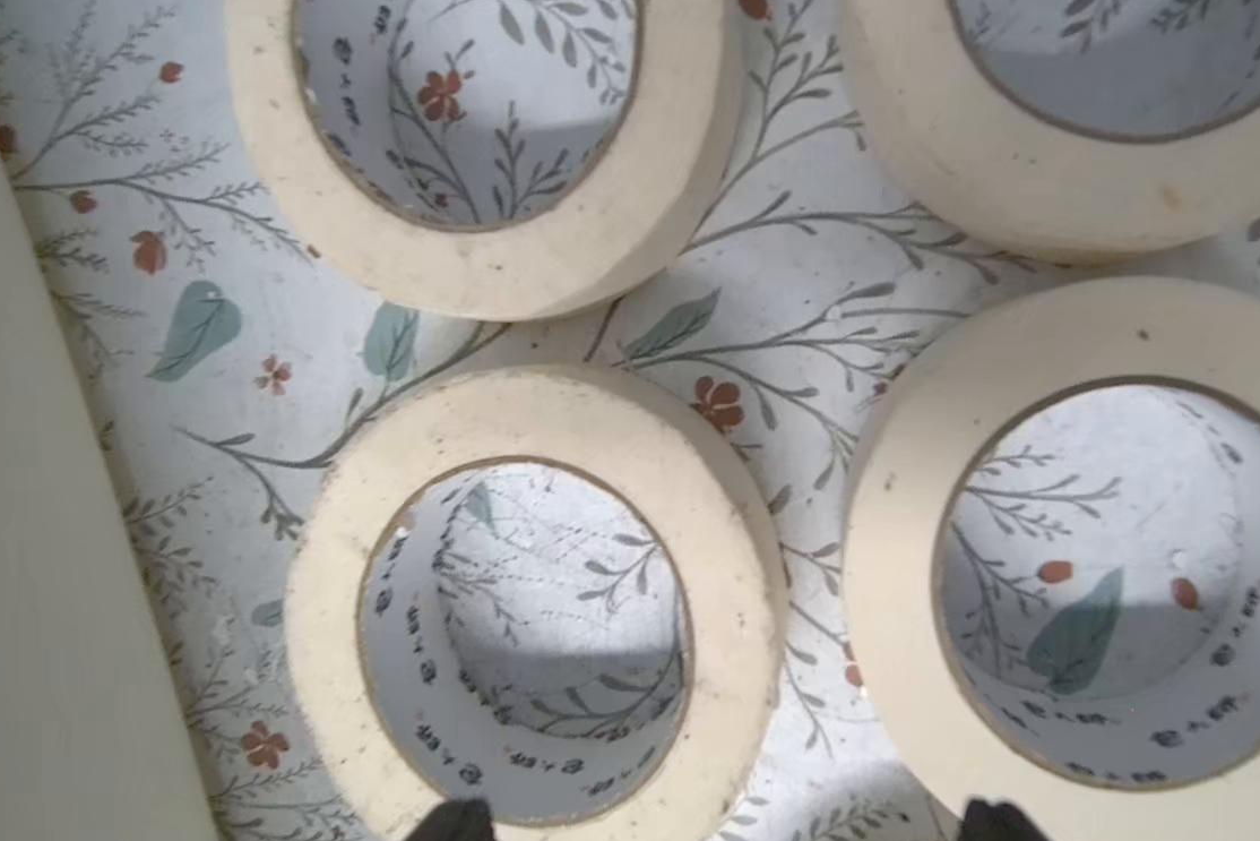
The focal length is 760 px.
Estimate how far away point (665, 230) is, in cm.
17.3
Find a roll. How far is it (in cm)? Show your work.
Location: (430, 730)
Edges: (303, 542), (770, 710)
Apparent span = √((770 − 303)² + (710 − 542)²) = 496 px
Physical span ≈ 11.4 cm
Depth = focal length × physical span / apparent span = 760 × 11.4 / 496 = 17.5 cm
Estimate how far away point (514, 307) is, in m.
0.169
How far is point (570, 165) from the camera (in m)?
0.202
